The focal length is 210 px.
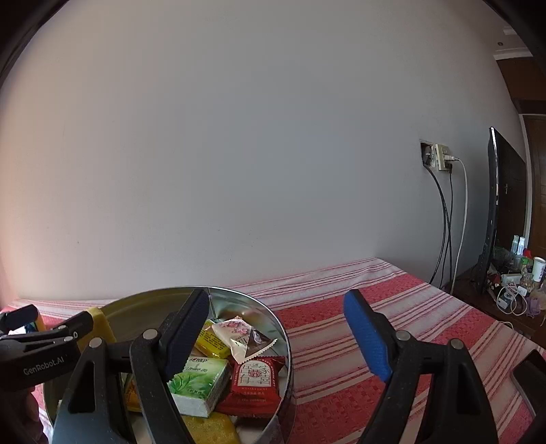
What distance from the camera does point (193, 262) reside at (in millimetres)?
378

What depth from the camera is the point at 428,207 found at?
488 mm

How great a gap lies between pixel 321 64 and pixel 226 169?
31.6cm

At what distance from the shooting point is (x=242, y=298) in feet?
0.785

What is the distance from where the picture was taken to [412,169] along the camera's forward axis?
44.6 centimetres

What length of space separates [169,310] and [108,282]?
9.03 inches

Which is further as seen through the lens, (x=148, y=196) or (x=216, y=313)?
(x=148, y=196)

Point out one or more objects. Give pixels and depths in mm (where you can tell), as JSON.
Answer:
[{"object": "red packet", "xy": [254, 383], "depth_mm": 141}, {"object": "dark screen", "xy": [495, 212]}, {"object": "pink-and-white snack packet", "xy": [242, 336], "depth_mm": 190}, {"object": "tin", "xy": [287, 342]}, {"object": "cluttered side table", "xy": [512, 283]}]

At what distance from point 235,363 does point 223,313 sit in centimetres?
9.9

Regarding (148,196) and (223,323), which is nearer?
(223,323)

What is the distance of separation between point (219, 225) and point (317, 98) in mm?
318

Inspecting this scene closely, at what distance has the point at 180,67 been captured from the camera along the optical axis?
27.7 centimetres

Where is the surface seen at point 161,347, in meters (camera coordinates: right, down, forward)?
(-0.042, 0.042, 0.062)

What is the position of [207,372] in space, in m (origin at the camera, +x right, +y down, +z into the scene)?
(-0.055, 0.115, 0.143)

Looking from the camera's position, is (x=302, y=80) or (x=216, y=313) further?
(x=302, y=80)

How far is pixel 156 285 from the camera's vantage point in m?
0.372

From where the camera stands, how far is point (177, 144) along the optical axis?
1.053ft

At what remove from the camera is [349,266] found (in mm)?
433
